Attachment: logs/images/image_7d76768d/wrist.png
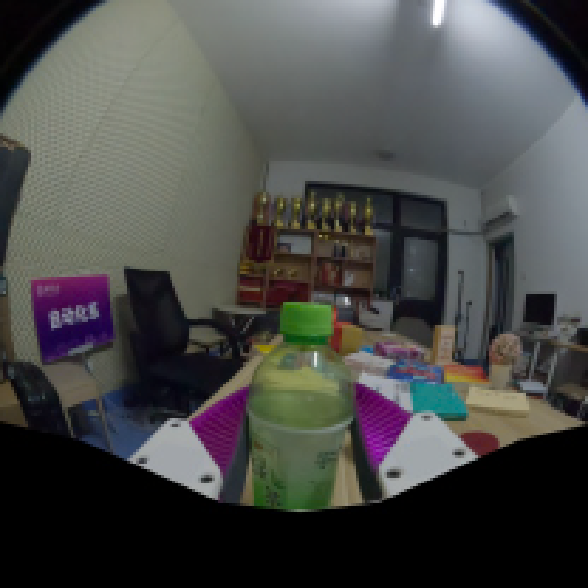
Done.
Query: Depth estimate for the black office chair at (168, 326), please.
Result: 4.4 ft
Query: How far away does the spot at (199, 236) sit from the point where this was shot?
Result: 7.1 ft
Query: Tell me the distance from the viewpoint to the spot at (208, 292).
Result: 8.2 ft
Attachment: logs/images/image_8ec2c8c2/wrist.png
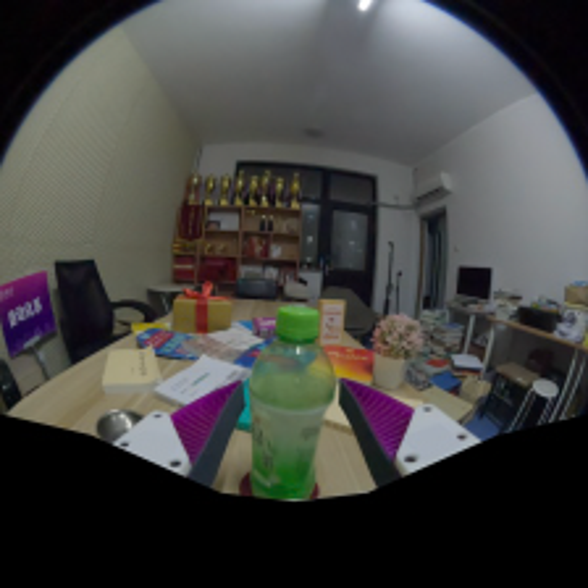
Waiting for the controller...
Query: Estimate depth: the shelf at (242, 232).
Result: 9.6 ft
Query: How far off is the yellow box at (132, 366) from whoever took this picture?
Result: 1.2 ft
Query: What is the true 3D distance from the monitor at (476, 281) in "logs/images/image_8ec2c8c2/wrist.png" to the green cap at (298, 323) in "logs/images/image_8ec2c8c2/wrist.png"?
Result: 8.8 ft
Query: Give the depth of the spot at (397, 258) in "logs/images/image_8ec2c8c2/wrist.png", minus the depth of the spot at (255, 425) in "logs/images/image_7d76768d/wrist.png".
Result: 11.2 ft
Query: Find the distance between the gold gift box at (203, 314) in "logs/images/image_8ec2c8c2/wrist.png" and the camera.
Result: 2.3 ft
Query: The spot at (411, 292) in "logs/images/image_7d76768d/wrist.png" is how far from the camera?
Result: 10.9 ft
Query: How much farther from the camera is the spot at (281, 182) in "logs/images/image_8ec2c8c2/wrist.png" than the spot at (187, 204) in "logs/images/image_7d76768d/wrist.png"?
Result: 3.5 ft
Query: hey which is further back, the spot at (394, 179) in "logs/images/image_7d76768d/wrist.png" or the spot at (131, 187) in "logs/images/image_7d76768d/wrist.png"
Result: the spot at (394, 179) in "logs/images/image_7d76768d/wrist.png"
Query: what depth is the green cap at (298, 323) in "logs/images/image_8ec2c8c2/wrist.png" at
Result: 0.4 ft
